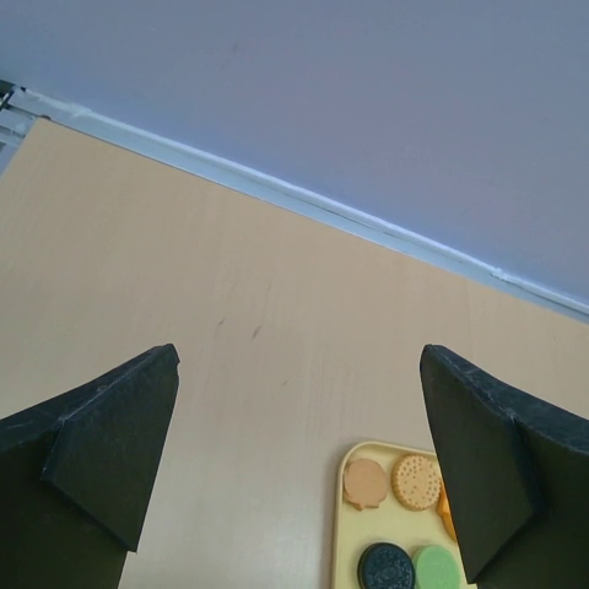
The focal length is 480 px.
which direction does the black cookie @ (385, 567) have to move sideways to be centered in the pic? left
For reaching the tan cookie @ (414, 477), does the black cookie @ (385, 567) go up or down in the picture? up
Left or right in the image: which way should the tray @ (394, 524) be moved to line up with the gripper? left
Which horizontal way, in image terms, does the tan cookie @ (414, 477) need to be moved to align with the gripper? left
